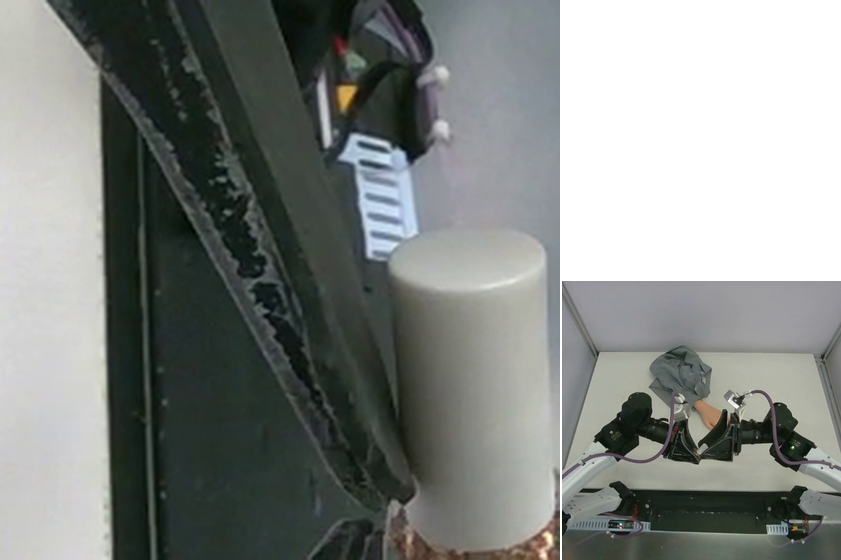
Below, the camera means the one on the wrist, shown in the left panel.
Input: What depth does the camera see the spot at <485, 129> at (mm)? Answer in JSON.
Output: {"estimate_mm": 608}
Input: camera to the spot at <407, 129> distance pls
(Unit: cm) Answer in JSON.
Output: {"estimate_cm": 57.7}
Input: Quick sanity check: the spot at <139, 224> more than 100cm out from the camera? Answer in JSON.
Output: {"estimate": false}
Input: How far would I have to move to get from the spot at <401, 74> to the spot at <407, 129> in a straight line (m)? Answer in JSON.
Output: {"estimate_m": 0.029}
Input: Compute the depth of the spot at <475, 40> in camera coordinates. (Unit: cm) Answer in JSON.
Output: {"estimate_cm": 64.0}
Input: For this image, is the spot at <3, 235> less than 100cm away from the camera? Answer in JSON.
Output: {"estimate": true}
